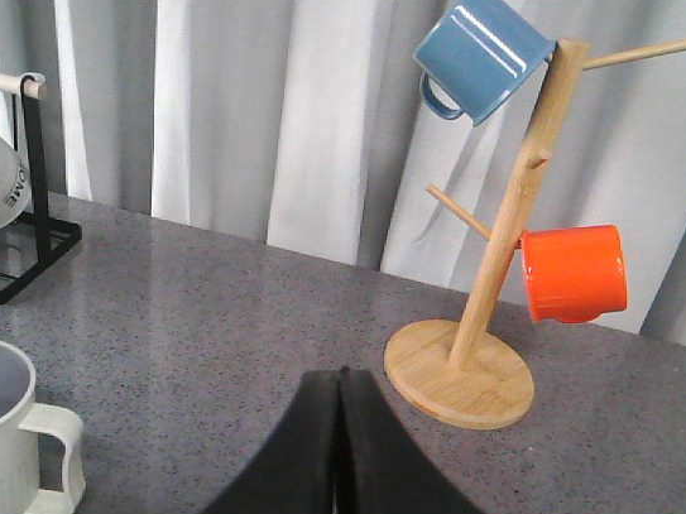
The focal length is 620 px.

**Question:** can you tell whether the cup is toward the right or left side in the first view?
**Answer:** right

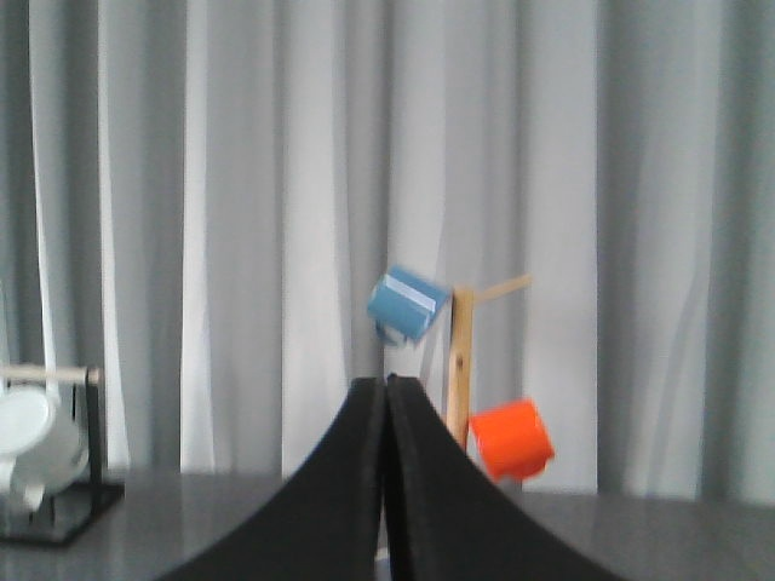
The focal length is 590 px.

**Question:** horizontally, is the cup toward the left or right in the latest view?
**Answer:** right

